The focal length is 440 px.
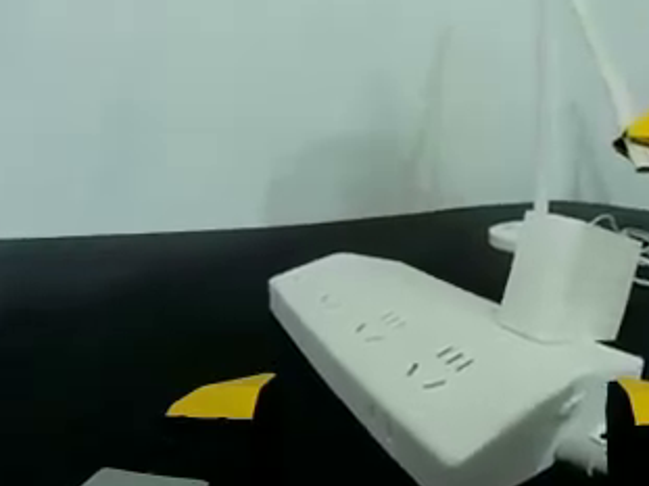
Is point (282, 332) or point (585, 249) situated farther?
point (282, 332)

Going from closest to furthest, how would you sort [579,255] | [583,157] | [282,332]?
1. [579,255]
2. [282,332]
3. [583,157]

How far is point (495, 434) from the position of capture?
131mm

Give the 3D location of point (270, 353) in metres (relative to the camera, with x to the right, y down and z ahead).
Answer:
(-0.037, 0.071, 0.280)

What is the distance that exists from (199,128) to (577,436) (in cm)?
57.7

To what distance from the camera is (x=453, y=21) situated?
2.252ft

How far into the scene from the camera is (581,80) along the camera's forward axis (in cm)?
80.1

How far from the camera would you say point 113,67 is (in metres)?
0.520

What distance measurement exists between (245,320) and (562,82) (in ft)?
2.928

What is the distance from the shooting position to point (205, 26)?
0.552m

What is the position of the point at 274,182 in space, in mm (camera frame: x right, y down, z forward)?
(-76, -87, 652)

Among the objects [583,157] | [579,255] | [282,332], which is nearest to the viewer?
[579,255]

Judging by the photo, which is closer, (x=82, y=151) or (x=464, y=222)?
(x=82, y=151)

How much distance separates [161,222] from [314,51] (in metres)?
0.338

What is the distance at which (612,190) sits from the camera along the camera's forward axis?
78.4cm

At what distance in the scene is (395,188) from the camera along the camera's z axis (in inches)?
28.60

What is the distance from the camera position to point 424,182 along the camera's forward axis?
2.441 feet

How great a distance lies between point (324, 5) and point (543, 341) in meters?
0.598

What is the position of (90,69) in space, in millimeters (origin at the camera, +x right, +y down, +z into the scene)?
(-333, -210, 506)

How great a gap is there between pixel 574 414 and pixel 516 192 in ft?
2.476

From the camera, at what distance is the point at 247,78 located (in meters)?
0.595

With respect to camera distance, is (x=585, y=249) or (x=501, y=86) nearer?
(x=585, y=249)

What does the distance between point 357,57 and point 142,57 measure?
0.333 metres
